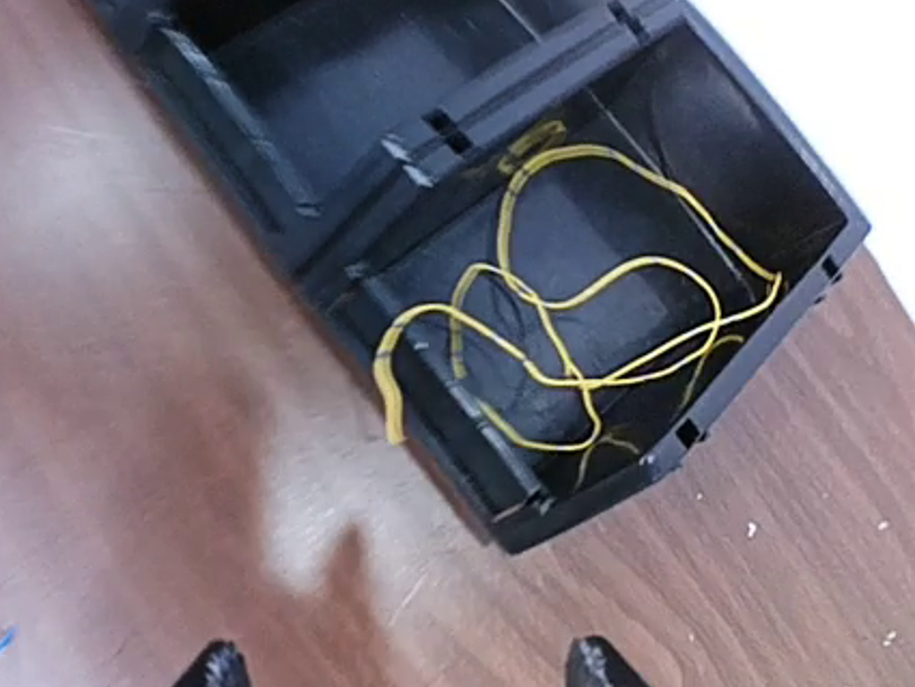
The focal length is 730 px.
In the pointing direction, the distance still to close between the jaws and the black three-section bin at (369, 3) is 28.3 cm.
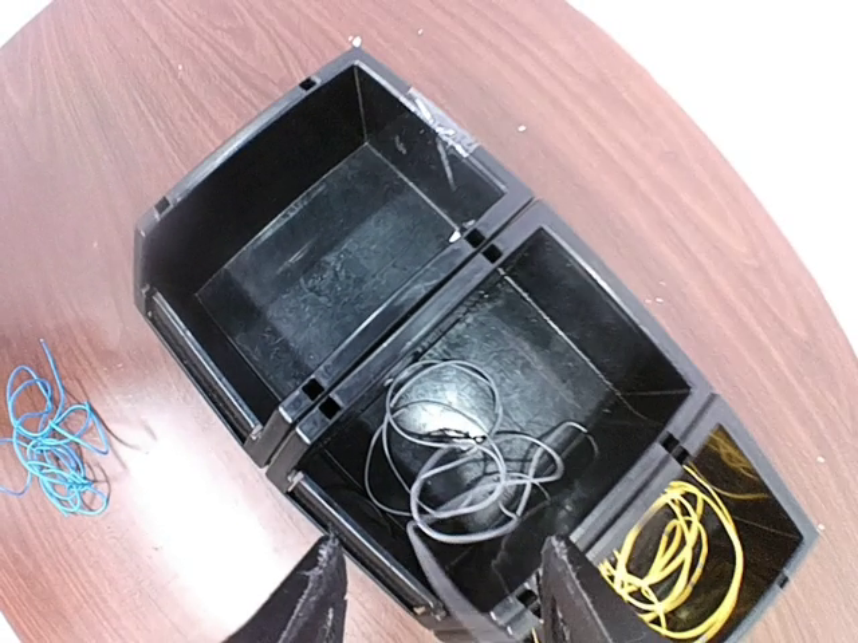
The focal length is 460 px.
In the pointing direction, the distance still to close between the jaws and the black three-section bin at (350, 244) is 19.4 cm.
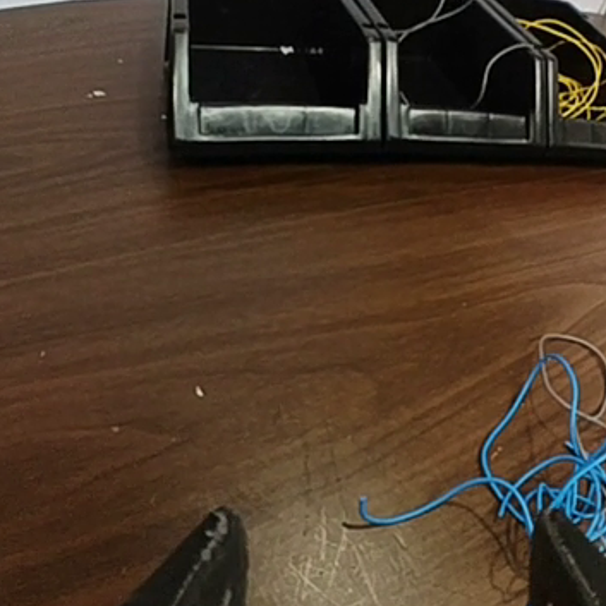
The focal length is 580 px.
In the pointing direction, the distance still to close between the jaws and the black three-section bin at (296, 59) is 39.7 cm.
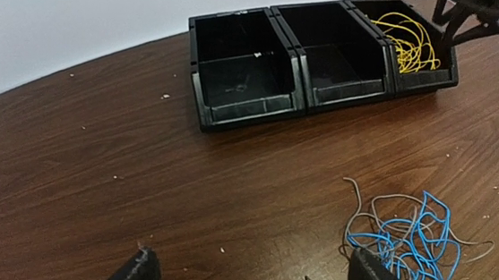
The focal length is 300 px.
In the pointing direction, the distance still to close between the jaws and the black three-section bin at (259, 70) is 36.7 cm.
